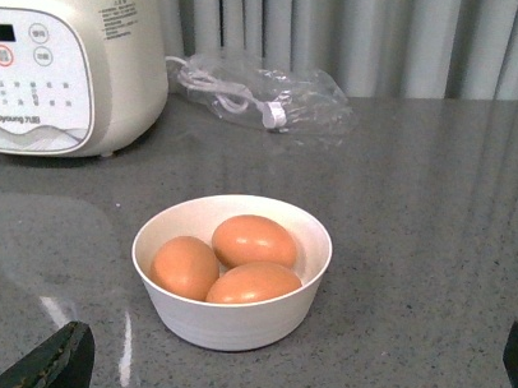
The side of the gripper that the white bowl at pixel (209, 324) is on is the left.
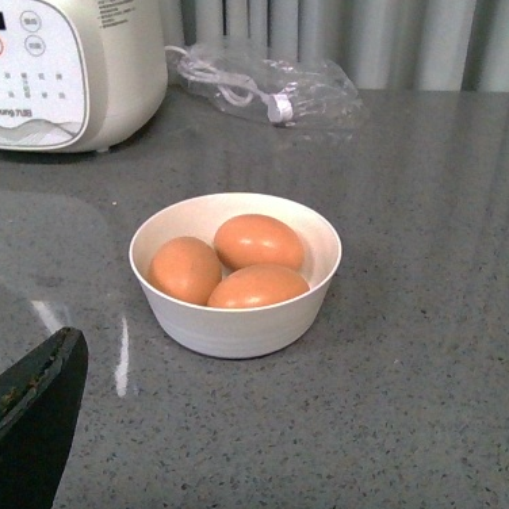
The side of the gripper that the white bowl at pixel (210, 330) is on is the left.
